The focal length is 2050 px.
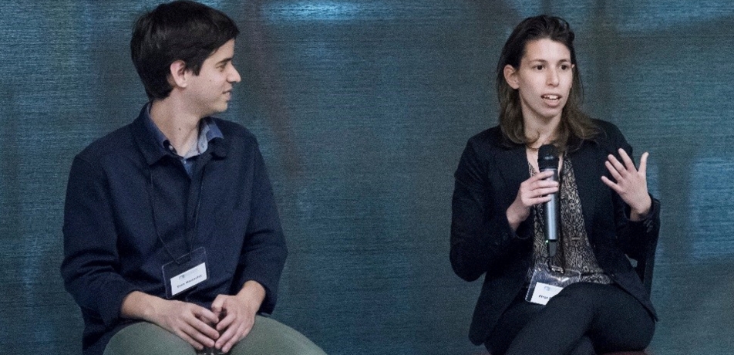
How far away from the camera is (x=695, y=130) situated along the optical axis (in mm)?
7887

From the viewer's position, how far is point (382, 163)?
761cm

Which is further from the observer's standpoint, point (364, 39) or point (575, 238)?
point (364, 39)

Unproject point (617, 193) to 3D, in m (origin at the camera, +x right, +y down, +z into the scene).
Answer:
(0.67, 0.04, 5.51)

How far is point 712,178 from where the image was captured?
793 centimetres

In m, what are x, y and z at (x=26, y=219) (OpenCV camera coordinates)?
(-1.19, 0.15, 7.15)

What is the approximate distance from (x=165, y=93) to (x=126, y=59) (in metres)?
1.97

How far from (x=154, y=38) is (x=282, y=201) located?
7.89 feet

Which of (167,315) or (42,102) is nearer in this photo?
(167,315)

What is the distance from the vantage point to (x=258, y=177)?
5.50m

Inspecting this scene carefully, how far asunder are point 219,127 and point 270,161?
198cm

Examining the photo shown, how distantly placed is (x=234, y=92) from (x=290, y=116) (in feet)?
0.75

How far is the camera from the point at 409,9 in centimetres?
755

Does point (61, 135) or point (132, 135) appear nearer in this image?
point (132, 135)

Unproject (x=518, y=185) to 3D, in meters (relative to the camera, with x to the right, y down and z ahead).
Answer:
(0.42, 0.02, 5.67)

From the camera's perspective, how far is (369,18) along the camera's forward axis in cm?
752

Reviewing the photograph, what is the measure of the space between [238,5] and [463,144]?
1012 millimetres

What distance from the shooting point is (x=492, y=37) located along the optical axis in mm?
7648

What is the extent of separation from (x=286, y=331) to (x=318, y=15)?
2.62 m

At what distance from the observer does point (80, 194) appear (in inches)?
199

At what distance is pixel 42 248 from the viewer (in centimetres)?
718
